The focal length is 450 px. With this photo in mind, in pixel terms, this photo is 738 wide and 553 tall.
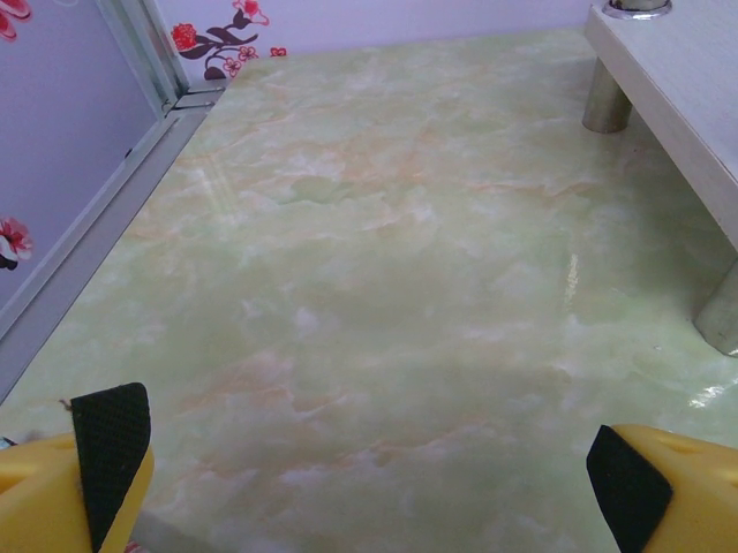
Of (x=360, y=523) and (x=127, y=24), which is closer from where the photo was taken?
(x=360, y=523)

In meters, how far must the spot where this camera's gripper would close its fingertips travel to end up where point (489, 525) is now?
0.077

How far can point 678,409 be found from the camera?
0.156 m

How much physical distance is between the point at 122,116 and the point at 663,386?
1.520 ft

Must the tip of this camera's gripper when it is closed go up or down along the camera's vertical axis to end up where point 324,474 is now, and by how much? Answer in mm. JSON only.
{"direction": "down", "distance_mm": 40}

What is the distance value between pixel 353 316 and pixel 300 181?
11.7 centimetres

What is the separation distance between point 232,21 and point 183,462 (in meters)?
0.401

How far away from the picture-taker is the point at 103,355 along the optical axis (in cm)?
21.2

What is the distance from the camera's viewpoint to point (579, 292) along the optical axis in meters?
0.196

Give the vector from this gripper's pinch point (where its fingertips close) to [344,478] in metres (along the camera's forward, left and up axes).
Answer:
(0.062, 0.010, -0.041)

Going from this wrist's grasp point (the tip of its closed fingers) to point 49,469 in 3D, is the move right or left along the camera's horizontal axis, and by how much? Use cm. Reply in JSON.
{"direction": "left", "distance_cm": 5.1}

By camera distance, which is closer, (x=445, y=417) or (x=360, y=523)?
(x=360, y=523)

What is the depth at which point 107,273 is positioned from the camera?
0.252 m

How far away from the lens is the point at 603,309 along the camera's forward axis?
18.8cm

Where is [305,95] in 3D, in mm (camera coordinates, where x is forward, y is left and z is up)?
(366, 52, 147)

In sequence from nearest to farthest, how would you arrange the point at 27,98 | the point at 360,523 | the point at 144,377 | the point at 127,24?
1. the point at 360,523
2. the point at 144,377
3. the point at 27,98
4. the point at 127,24

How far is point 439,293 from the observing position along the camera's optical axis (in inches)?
8.17

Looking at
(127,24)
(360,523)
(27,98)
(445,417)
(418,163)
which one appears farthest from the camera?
(127,24)

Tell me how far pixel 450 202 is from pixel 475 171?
0.032 metres

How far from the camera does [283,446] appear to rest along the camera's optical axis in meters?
0.169

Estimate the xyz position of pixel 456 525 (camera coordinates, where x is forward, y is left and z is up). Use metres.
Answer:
(0.143, -0.028, -0.079)

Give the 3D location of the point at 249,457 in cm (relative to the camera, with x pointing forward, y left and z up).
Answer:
(16.8, 4.4, -6.8)

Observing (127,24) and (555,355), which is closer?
(555,355)

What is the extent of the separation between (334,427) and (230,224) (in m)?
0.147

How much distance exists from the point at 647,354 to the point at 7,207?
396 millimetres

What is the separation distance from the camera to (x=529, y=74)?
0.335 m

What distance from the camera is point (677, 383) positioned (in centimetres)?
16.3
